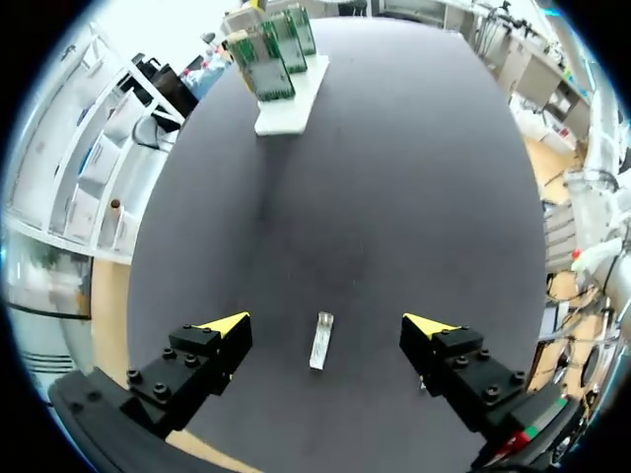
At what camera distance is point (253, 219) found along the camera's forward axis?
0.24m

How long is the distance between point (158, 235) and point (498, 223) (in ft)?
1.63

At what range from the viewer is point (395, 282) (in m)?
0.20

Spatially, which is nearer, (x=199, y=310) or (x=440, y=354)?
(x=440, y=354)

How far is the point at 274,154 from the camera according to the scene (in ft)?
0.85

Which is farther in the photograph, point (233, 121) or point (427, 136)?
point (233, 121)

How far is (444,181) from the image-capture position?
0.21 m

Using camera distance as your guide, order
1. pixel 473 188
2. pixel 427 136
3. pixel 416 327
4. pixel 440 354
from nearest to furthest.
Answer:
pixel 440 354
pixel 416 327
pixel 473 188
pixel 427 136

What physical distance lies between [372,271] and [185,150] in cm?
38.5

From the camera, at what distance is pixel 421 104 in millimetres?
246

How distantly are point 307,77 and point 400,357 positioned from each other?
17.10 inches

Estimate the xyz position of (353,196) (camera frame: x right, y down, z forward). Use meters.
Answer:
(0.031, -0.049, 0.225)

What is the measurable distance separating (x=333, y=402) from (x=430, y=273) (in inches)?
6.74

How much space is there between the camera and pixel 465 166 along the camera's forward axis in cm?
21.3

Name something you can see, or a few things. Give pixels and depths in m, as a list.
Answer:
- optical module (321, 339): 0.185 m

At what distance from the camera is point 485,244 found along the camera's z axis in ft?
0.61

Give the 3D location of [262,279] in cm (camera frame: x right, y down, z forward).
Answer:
(-6.8, 4.2, 21.7)

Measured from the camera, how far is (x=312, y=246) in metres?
0.22
